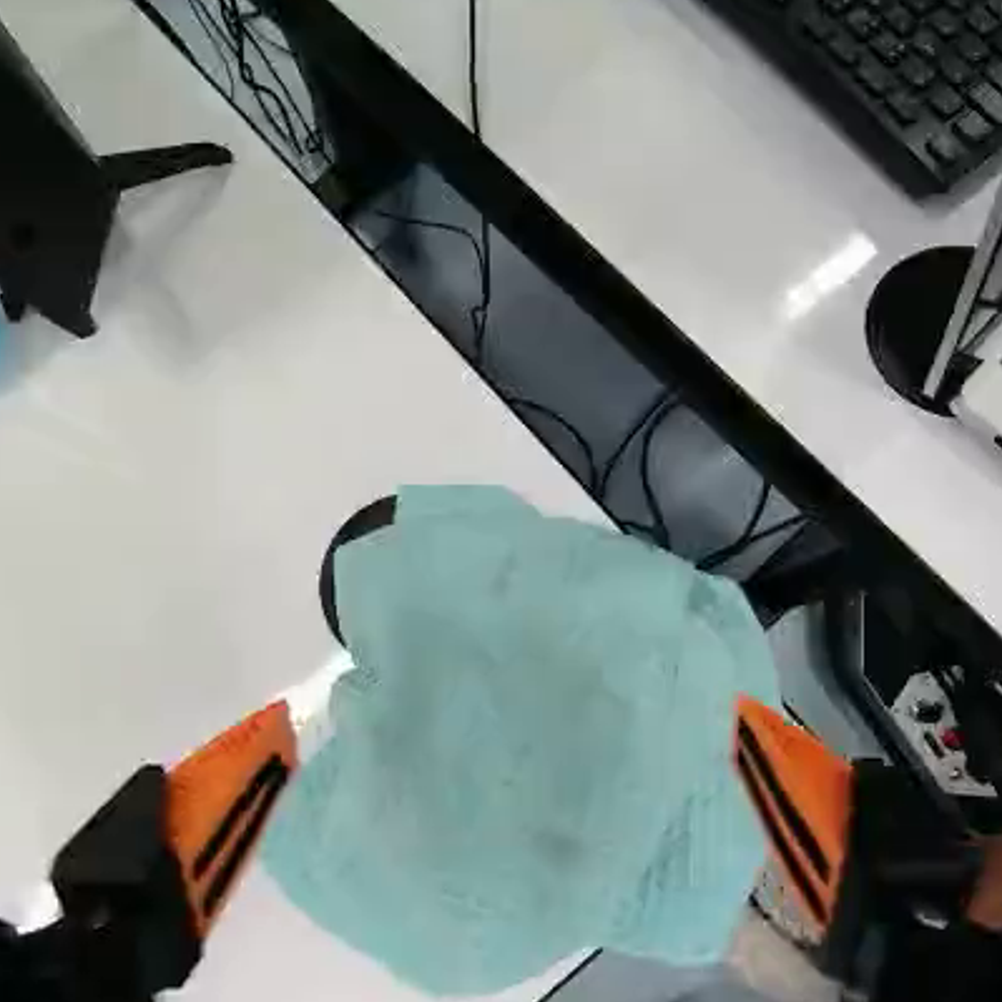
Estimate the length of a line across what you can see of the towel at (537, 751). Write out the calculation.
Physical span ≈ 20.8 cm
Edge pixels: (476, 995), (594, 525)
Apparent span = √((594 − 476)² + (995 − 525)²) = 485 px
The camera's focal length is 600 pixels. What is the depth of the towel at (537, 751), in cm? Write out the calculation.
Depth = focal length × physical span / apparent span = 600 × 20.8 / 485 = 25.7 cm
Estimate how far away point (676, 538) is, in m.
1.039
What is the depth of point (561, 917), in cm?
24.6
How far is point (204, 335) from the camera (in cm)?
32.6
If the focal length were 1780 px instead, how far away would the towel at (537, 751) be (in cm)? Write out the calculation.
Depth = focal length × physical span / apparent span = 1780 × 20.8 / 485 = 76.3 cm
